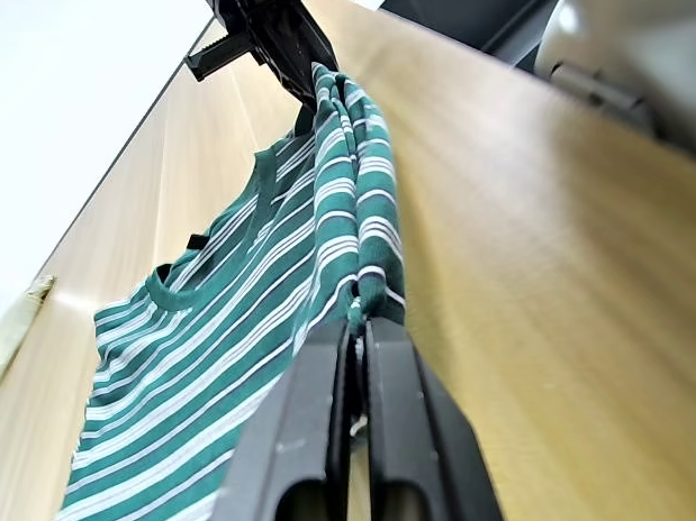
Depth estimate for the T-shirt located at 324,254, please. I need it in mm. A rough figure will do. 128 millimeters
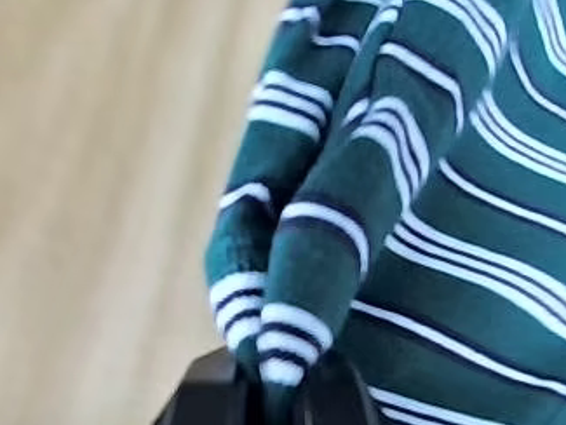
Depth estimate for the point at 234,267, please. I need it in mm. A rough figure will do. 83 millimeters
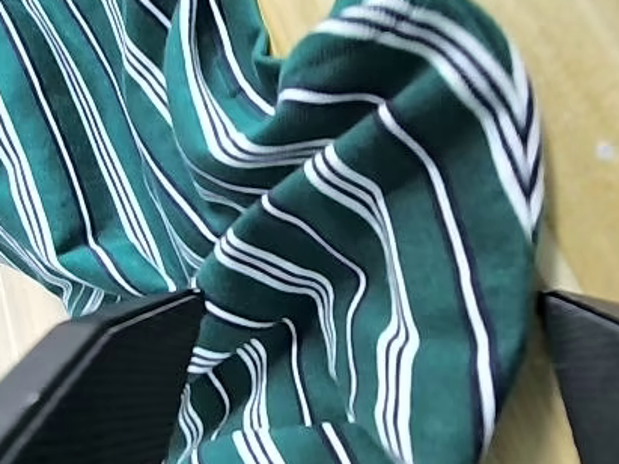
Depth estimate for the striped cloth located at 387,235, please. I need it in mm. A rough figure will do. 104 millimeters
